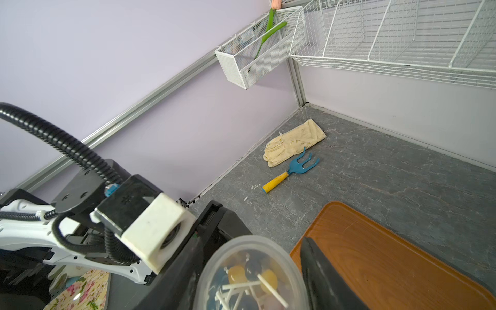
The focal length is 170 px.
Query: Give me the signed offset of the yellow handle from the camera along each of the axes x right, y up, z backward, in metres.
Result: (0.070, -0.115, -0.600)
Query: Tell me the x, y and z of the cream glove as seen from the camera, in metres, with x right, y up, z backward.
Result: (0.151, 0.019, -0.698)
